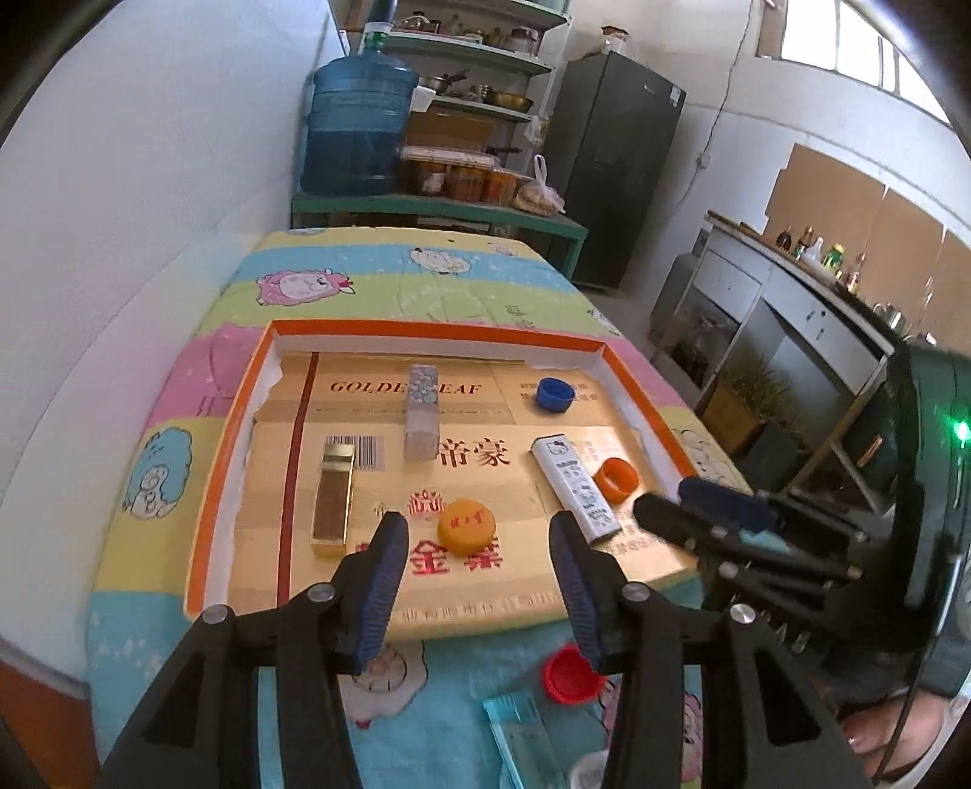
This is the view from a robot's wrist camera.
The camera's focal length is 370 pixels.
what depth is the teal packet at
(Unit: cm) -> 11.4 cm
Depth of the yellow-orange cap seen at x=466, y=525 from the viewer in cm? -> 18.6 cm
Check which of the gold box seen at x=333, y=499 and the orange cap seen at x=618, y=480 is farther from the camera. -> The orange cap
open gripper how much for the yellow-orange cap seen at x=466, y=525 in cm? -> 3.1 cm
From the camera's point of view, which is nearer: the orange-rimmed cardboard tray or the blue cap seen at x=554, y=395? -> The orange-rimmed cardboard tray
